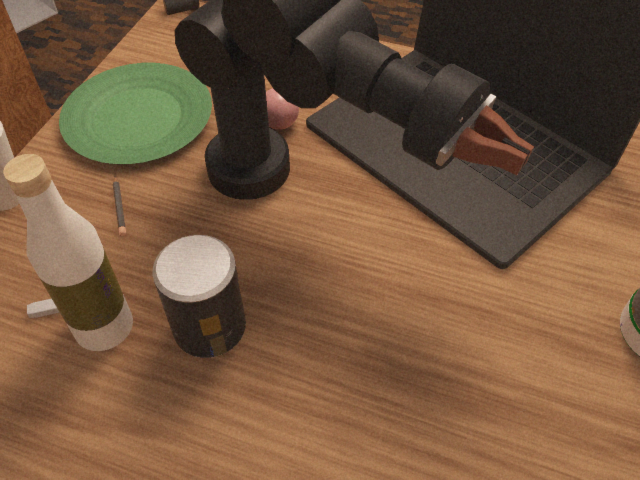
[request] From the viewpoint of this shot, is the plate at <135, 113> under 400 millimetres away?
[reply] no
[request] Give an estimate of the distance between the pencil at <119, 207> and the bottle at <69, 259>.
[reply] That's roughly 225 millimetres.
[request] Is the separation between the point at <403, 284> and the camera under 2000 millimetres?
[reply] yes
